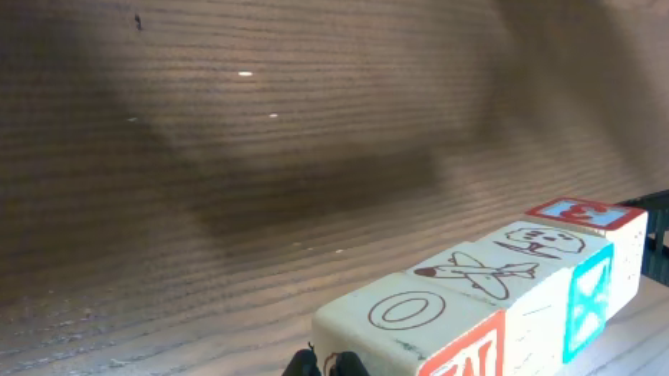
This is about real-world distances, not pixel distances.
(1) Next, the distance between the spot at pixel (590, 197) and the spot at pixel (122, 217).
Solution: 11.7 in
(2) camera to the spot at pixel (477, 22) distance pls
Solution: 10.2 in
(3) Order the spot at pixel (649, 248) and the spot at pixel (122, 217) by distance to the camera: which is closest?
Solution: the spot at pixel (122, 217)
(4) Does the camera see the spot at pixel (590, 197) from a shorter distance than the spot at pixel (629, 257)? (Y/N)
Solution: N
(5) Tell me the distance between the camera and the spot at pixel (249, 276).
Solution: 6.4 in
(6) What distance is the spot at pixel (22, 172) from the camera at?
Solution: 5.0 in
